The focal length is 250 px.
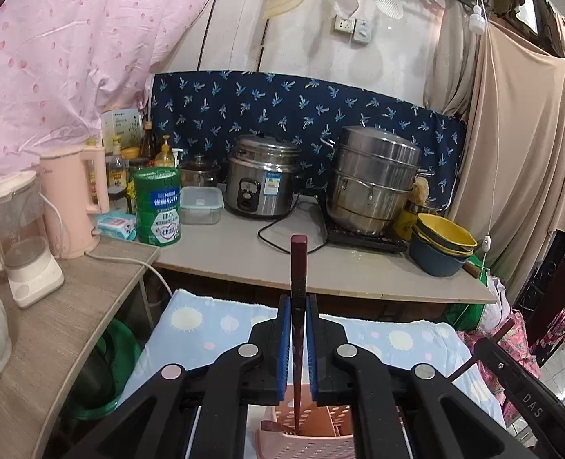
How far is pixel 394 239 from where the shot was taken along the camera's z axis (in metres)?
0.783

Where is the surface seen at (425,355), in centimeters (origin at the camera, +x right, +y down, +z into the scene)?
(30.5, 27.2, 42.7)

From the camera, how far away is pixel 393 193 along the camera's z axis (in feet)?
2.272

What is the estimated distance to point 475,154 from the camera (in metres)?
0.825

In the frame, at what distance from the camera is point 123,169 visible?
72.7 centimetres

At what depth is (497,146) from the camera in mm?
729

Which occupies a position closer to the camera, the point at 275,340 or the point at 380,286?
the point at 275,340

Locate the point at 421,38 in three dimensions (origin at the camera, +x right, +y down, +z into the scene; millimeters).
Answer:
(671, -967, 832)

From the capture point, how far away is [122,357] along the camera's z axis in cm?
51.6

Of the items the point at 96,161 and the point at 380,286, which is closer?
the point at 96,161

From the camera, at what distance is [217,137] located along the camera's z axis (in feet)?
3.339

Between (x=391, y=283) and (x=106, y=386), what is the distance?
32.03 inches

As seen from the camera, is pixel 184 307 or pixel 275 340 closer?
pixel 275 340

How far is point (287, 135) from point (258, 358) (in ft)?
3.312

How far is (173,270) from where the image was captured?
0.585 metres

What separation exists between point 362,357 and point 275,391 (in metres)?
0.031

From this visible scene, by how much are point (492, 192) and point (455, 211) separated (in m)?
0.220
